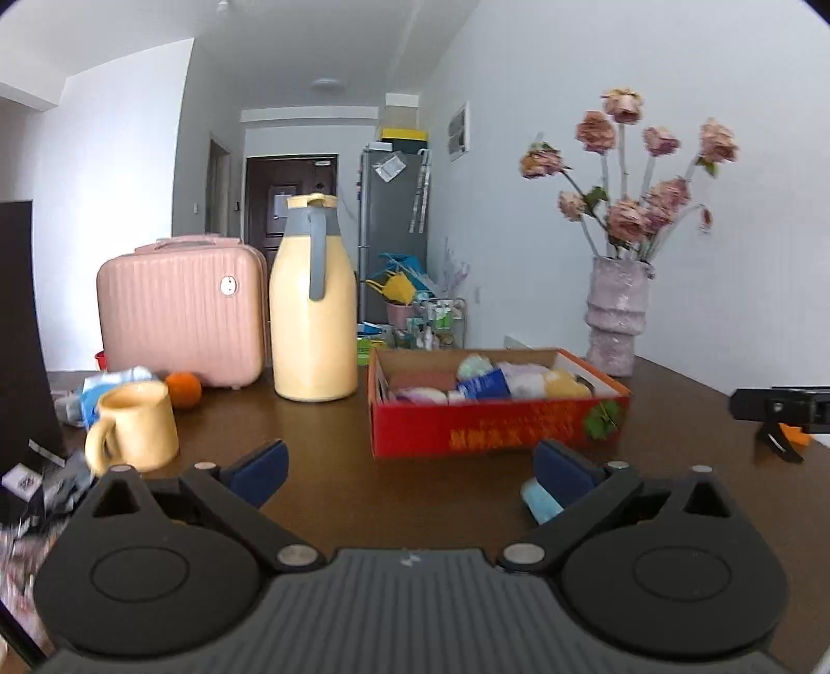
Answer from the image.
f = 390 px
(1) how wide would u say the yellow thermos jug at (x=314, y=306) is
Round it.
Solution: around 13 cm
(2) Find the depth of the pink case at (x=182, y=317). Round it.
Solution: around 54 cm
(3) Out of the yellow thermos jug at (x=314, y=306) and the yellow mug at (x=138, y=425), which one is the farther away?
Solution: the yellow thermos jug
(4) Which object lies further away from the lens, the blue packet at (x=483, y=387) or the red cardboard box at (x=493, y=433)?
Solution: the blue packet
